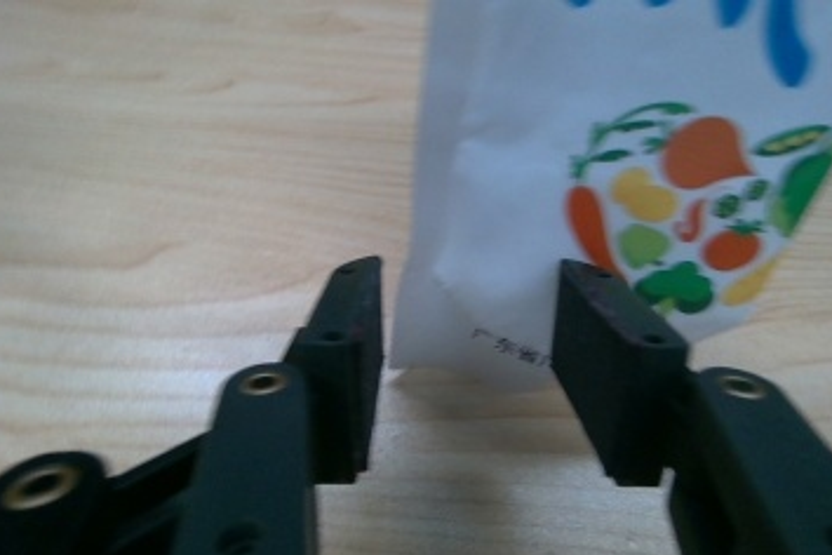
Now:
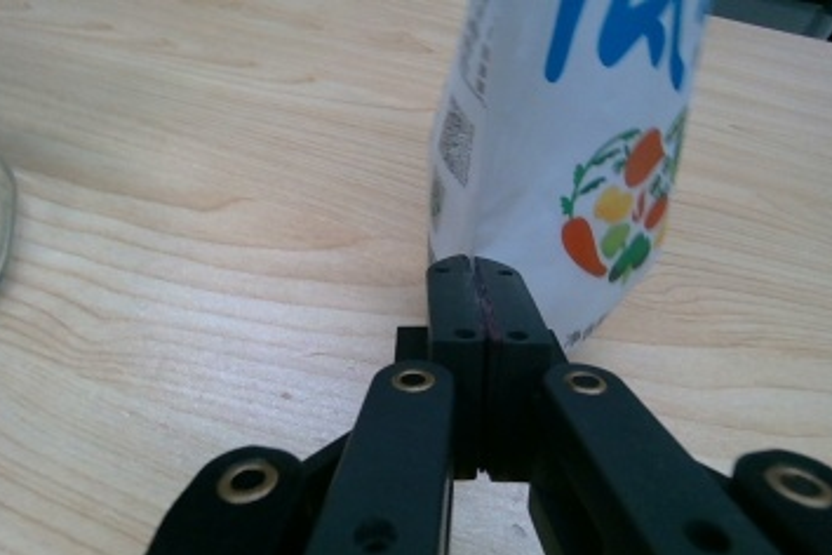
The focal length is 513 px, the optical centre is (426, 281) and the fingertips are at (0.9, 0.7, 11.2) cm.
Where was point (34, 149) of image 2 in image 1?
out of view
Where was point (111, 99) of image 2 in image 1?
out of view
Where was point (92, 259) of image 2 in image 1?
out of view
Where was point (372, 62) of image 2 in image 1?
[296, 52]
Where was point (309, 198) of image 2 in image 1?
[248, 231]
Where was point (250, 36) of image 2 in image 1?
[150, 42]
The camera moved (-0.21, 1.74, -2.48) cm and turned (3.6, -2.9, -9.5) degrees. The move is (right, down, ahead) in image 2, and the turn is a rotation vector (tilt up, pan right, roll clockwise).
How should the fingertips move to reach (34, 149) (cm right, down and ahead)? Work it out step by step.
Match in image 1: out of view, so can't triangulate
Depth ~ 20.1 cm
Right of the camera ~ -15.6 cm
Down from the camera ~ -5.3 cm
Offset = (right, down, depth) - fingertips = (-15.6, -5.3, 20.1) - (0.9, 0.7, 11.2) = (-16.5, -6.0, 8.9) cm
If I closed now, would that point be between the fingertips? no
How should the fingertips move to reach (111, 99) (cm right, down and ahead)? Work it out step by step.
Match in image 1: out of view, so can't triangulate
Depth ~ 22.9 cm
Right of the camera ~ -14.2 cm
Down from the camera ~ -8.2 cm
Offset = (right, down, depth) - fingertips = (-14.2, -8.2, 22.9) - (0.9, 0.7, 11.2) = (-15.1, -8.9, 11.7) cm
If I closed now, would that point be between the fingertips? no
